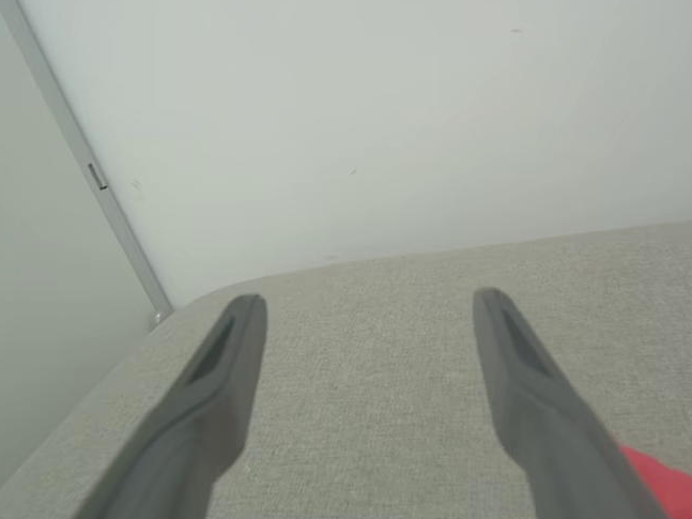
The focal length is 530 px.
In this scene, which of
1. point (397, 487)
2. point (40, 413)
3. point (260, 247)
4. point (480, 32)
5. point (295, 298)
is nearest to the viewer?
point (397, 487)

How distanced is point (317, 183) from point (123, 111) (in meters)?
0.269

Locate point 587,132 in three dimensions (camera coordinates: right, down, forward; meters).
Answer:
(0.266, -0.141, 0.554)

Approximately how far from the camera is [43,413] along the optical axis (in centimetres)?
63.7

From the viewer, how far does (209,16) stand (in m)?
0.616

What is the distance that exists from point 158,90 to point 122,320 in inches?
12.53

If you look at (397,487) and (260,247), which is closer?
(397,487)

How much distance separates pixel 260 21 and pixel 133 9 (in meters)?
0.158

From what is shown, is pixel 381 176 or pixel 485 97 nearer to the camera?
pixel 485 97

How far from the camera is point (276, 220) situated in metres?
0.724

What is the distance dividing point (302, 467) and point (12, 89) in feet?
1.973

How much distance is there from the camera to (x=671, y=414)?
234 millimetres

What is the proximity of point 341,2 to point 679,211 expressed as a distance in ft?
1.454

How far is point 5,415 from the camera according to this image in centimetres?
59.5

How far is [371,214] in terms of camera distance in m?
0.678

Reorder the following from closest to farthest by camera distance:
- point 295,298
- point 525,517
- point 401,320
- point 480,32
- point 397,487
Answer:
1. point 525,517
2. point 397,487
3. point 401,320
4. point 295,298
5. point 480,32

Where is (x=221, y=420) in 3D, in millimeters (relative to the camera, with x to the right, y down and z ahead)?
(-20, 26, 86)

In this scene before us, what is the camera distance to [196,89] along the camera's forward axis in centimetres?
66.3

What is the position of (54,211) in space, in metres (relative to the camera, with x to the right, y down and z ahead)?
(-0.360, -0.059, 0.681)

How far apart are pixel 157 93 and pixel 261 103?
139mm

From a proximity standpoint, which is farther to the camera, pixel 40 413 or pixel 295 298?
pixel 40 413

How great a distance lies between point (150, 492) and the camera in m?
0.070

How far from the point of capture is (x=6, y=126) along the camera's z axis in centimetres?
63.3
